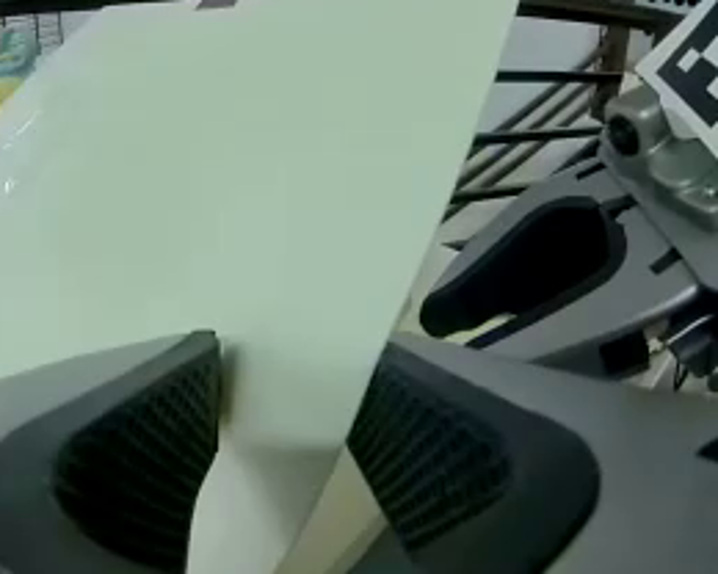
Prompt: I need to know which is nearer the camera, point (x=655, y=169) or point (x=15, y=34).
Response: point (x=655, y=169)

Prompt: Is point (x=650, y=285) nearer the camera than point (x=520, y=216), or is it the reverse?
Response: point (x=650, y=285)

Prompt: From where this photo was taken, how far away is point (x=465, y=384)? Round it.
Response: roughly 9 cm

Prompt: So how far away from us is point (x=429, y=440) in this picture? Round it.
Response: roughly 9 cm

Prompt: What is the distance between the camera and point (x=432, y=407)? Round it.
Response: roughly 9 cm

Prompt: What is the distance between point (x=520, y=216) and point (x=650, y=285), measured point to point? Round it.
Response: roughly 8 cm

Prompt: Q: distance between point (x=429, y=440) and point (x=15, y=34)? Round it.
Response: roughly 43 cm

